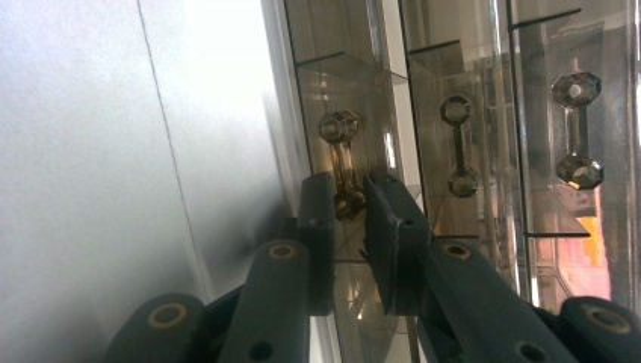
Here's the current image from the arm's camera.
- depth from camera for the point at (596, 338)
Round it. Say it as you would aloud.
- Five centimetres
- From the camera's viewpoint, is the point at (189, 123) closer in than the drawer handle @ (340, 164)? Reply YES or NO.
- YES
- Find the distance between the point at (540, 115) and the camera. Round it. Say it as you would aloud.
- Nine centimetres
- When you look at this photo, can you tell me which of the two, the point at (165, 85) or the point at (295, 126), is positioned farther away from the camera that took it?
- The point at (295, 126)
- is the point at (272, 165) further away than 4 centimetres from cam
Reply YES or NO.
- YES
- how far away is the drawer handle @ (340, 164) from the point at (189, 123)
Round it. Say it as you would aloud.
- Four centimetres
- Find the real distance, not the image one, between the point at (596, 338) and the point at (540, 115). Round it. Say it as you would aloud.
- Six centimetres
